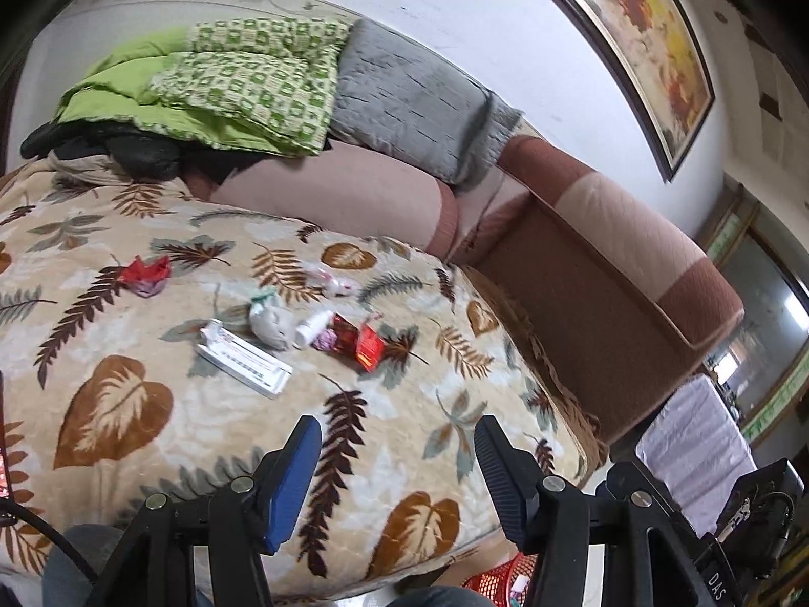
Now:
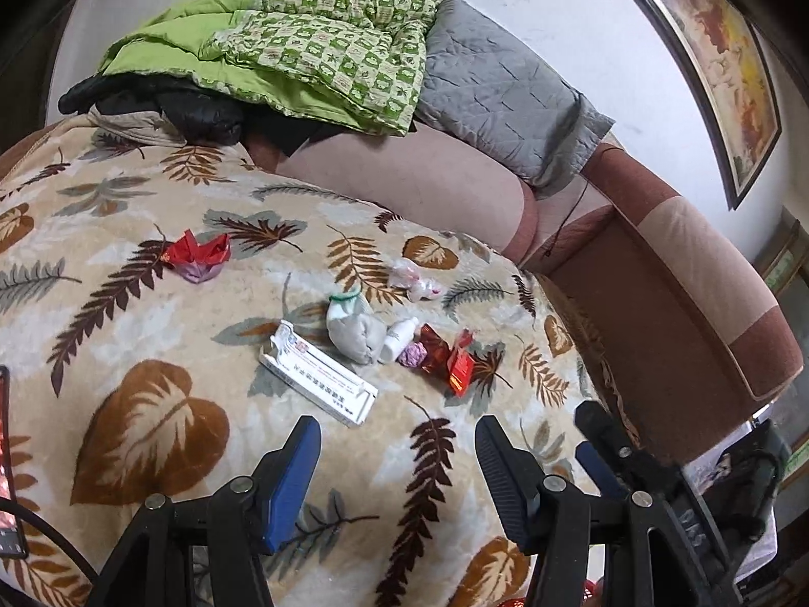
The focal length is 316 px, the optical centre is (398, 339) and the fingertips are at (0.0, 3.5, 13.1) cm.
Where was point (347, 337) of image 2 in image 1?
[263, 327]
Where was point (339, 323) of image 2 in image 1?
[257, 317]
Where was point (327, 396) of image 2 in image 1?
[249, 373]
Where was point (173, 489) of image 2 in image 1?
[131, 448]
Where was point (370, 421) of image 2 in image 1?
[287, 393]
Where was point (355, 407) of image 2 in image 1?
[272, 381]
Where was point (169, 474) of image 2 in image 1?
[129, 437]
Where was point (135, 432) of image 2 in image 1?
[104, 407]
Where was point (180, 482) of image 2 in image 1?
[136, 442]
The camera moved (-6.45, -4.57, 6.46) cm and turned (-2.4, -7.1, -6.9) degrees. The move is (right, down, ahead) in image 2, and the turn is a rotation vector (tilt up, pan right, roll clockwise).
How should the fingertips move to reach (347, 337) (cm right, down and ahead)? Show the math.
Match in image 1: (263, 327)
Lens distortion: too large to triangulate
Depth by eye: about 31.4 cm
Right of the camera = (x - centre x) * depth / focal length = (347 - 398) * 31.4 / 316 = -5.1 cm
Down from the camera = (y - centre y) * depth / focal length = (337 - 339) * 31.4 / 316 = -0.2 cm
Offset = (right, down, depth) - fingertips = (-5.1, -0.2, 31.4) - (0.0, 3.5, 13.1) = (-5.1, -3.7, 18.3) cm
Would closing now pinch that exact spot? no
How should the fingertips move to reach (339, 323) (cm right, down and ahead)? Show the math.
Match in image 1: (257, 317)
Lens distortion: too large to triangulate
Depth by eye: about 32.0 cm
Right of the camera = (x - centre x) * depth / focal length = (339 - 398) * 32.0 / 316 = -6.0 cm
Down from the camera = (y - centre y) * depth / focal length = (323 - 339) * 32.0 / 316 = -1.6 cm
Offset = (right, down, depth) - fingertips = (-6.0, -1.6, 32.0) - (0.0, 3.5, 13.1) = (-6.0, -5.1, 18.9) cm
Would closing now pinch that exact spot? no
